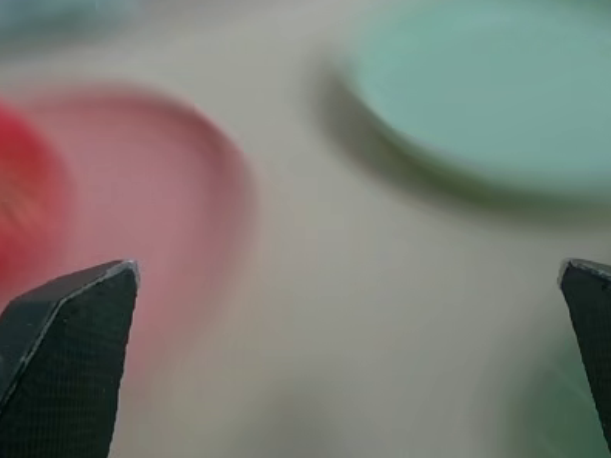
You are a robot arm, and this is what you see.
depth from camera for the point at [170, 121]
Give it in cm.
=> 29.8 cm.
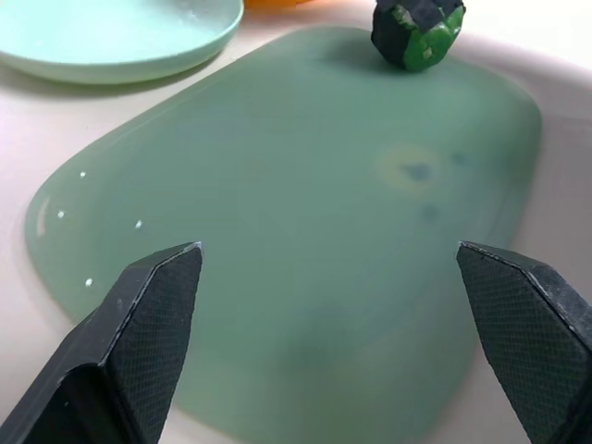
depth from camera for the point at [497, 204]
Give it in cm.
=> 18.7 cm.
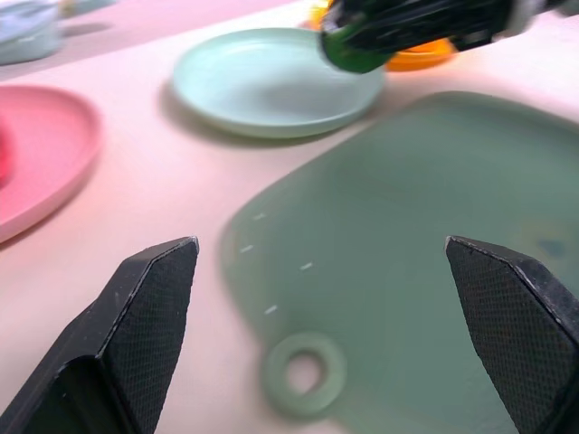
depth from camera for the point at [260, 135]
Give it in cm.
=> 27.8 cm.
